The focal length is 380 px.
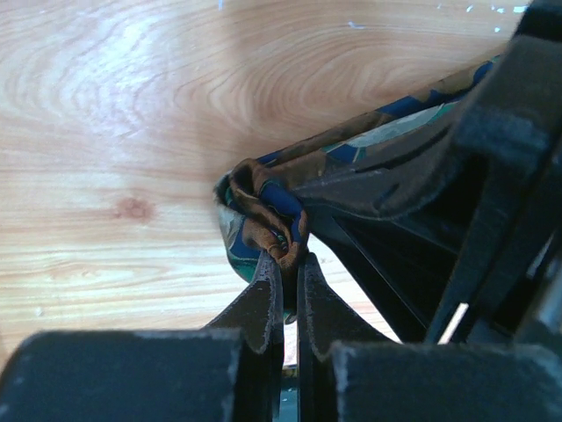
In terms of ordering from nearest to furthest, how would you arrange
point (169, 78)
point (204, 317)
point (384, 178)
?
point (384, 178) → point (169, 78) → point (204, 317)

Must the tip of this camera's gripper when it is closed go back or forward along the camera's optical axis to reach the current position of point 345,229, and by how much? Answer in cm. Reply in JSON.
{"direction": "back", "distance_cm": 1.9}

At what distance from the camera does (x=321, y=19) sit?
0.155 metres

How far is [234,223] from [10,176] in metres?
0.096

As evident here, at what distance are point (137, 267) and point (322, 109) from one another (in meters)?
0.119

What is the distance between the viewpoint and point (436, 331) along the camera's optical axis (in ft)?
0.308

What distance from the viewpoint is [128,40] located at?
0.147 meters

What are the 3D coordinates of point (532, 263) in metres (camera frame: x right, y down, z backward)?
(0.039, 0.008, -0.057)

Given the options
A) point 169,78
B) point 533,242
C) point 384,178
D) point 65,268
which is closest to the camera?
point 533,242

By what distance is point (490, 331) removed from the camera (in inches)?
3.06

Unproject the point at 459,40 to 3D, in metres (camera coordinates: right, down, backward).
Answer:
(0.081, -0.077, -0.168)

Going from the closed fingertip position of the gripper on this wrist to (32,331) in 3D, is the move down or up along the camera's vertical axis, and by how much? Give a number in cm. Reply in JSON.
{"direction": "down", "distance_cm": 4.4}

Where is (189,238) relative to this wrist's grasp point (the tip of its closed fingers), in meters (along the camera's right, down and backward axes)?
(-0.050, -0.005, -0.041)

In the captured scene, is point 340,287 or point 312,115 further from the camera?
point 340,287

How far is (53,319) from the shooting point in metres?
0.198

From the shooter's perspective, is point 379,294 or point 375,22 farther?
point 375,22

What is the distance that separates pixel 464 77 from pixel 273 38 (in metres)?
0.092

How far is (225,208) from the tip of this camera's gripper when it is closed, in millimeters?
42

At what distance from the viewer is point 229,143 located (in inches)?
6.77

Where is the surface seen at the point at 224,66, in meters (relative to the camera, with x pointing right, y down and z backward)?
(-0.023, -0.059, -0.157)

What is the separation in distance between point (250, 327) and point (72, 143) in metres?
0.126

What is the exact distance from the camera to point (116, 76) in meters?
0.152

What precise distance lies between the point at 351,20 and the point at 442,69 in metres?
0.050

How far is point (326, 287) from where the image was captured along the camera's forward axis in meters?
0.106

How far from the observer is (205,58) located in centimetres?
15.4

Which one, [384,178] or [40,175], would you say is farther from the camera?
[40,175]

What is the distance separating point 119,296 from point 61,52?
0.117m
